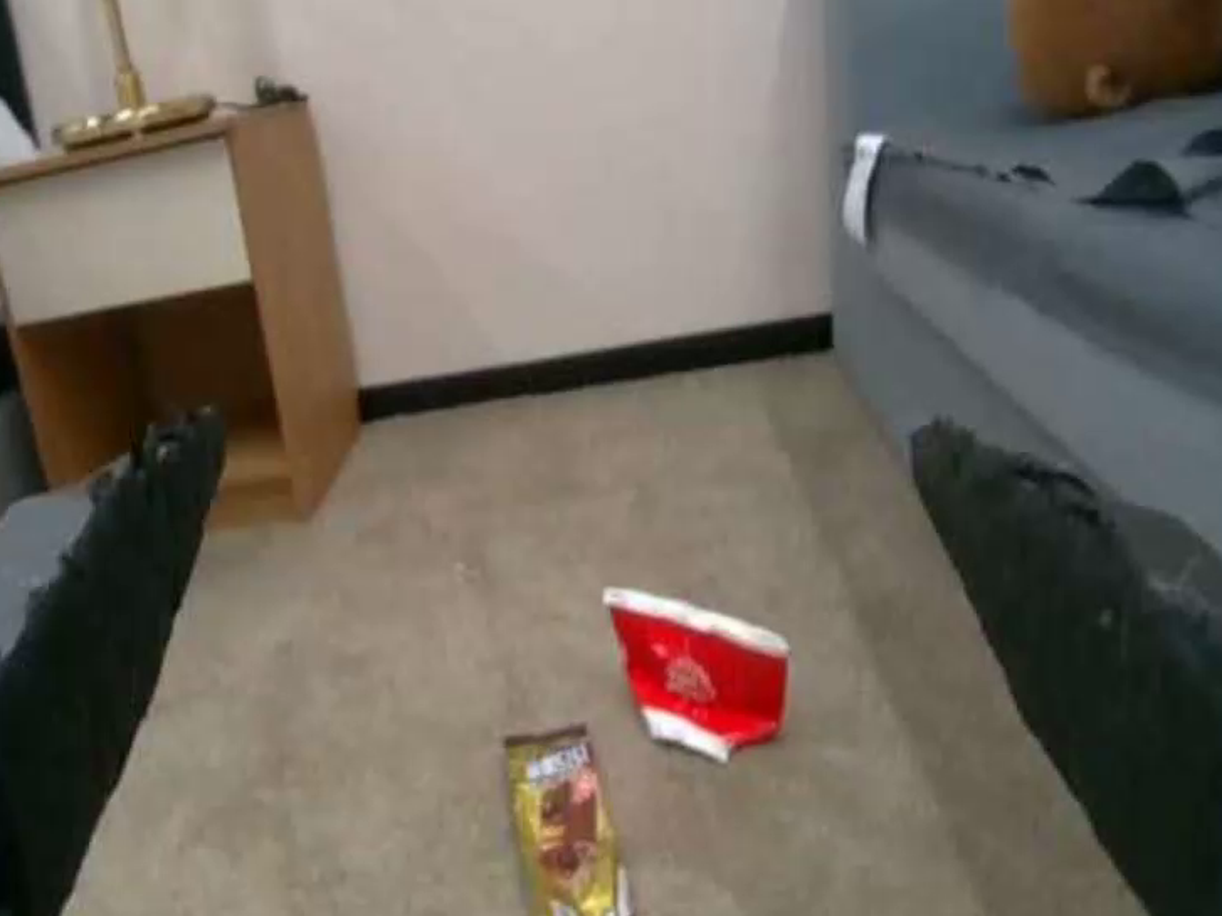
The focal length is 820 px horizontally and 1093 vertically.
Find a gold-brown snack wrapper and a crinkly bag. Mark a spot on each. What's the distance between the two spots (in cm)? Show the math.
Gold-brown snack wrapper: at (557, 797), depth ≈ 68.5 cm
Crinkly bag: at (708, 671), depth ≈ 70.3 cm
Offset across the image ≈ 15.2 cm
Depth offset = 70.3 - 68.5 = 1.8 cm
Total distance = √(offset across the image² + depth offset²) = √(15.2² + 1.8²) = 15.3 cm
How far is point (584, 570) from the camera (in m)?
0.973
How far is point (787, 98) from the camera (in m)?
1.300
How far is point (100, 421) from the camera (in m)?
1.334
